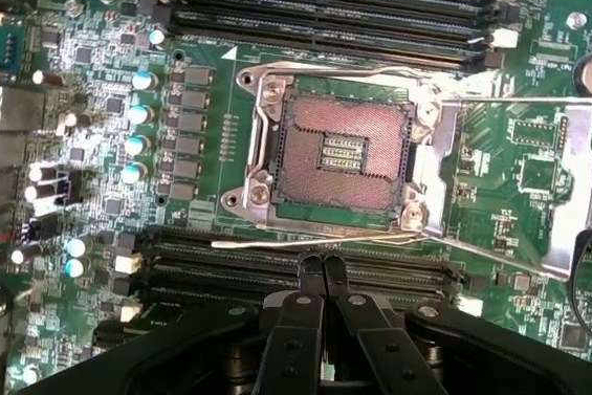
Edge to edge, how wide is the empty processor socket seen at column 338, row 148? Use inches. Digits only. 2.3
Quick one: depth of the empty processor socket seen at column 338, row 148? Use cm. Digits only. 18.9
